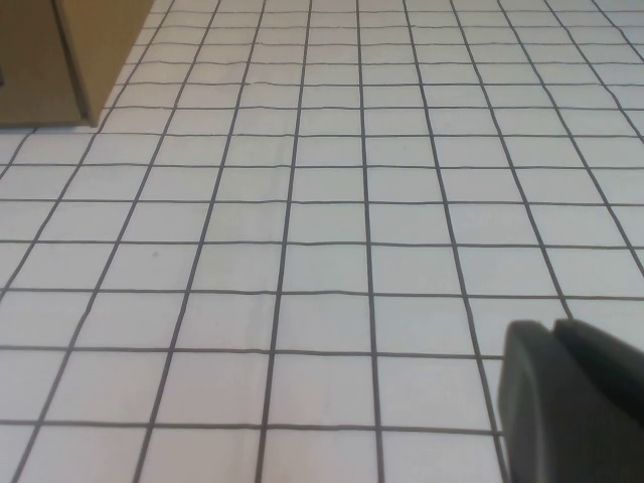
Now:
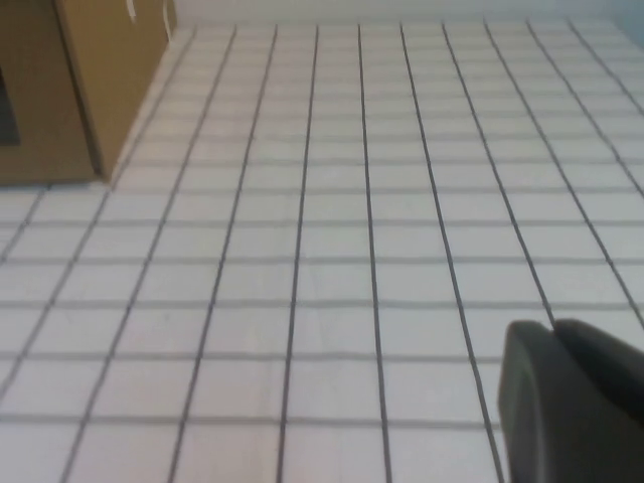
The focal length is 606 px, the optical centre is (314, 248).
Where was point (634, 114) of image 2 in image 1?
out of view
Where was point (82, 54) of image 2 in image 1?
out of view
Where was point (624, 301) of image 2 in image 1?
out of view
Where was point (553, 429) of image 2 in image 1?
on the gripper
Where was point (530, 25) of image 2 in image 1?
out of view
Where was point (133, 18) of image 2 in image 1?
out of view
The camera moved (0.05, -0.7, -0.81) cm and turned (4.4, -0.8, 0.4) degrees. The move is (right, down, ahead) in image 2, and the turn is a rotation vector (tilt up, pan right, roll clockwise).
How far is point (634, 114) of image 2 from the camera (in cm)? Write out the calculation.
In image 1: out of view, so can't triangulate
Estimated depth ≈ 53.3 cm
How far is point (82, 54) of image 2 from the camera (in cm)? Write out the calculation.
In image 1: out of view, so can't triangulate
Estimated depth ≈ 40.8 cm
